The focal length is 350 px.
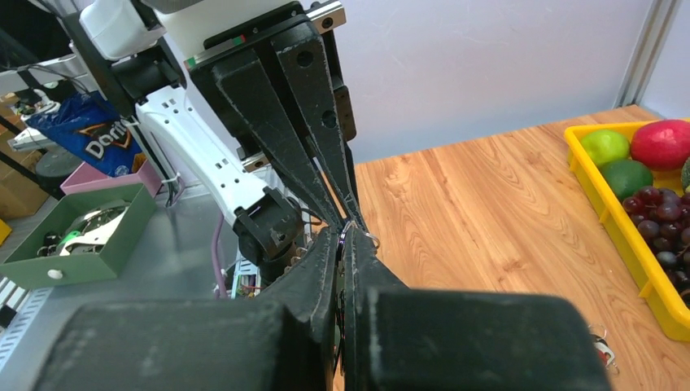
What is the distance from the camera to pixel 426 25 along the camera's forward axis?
0.639 meters

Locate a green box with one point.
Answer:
[81,244]

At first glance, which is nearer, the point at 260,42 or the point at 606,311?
the point at 260,42

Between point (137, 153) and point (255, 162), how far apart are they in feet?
2.145

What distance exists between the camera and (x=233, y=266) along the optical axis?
580 millimetres

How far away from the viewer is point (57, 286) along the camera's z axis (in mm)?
615

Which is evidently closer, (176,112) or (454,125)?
(176,112)

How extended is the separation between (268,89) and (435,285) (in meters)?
0.410

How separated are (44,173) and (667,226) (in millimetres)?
1856

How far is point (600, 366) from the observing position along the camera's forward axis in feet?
0.101

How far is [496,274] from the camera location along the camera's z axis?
484 millimetres

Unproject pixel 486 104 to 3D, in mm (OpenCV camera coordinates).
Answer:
(312, -190, 745)

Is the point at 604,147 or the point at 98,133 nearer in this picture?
the point at 604,147

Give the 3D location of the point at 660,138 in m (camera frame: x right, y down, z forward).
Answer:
(0.474, -0.081, 0.514)

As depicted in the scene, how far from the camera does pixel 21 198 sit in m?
2.121

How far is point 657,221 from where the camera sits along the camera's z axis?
41.5 centimetres

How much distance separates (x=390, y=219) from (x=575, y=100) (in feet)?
1.711

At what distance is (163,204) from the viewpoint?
0.751m
